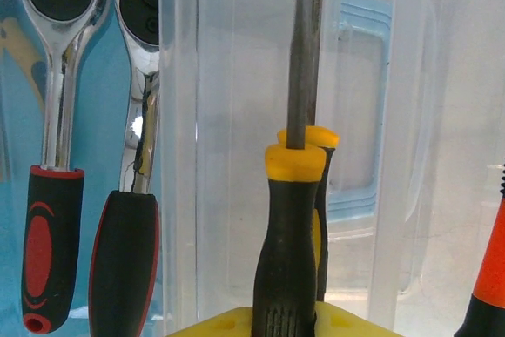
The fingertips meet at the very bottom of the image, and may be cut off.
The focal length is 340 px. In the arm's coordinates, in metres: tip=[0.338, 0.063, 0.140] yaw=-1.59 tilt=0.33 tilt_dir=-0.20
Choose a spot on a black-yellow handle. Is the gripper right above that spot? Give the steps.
Black-yellow handle: at (283, 272)
Spot straight below the gripper: (280, 324)
Error right in the image ≈ 0.000 m
Error up in the image ≈ 0.020 m
Image right, in the arm's axes = (cos(yaw), sin(yaw)) = (cos(-1.59), sin(-1.59)) = (-0.019, -1.000)
Image up, in the arm's axes = (-sin(yaw), cos(yaw)) = (1.000, -0.019)
Move = error right * image right + error up * image up = 0.000 * (-0.019, -1.000) + 0.020 * (1.000, -0.019) = (0.020, 0.000) m
Target = tip + move = (0.338, 0.063) + (0.020, 0.000) = (0.358, 0.063) m
Length of the move = sqrt(0.020^2 + 0.000^2) = 0.02000 m
Lined up (within 0.02 m)? 0.02000 >= 0.02, so no
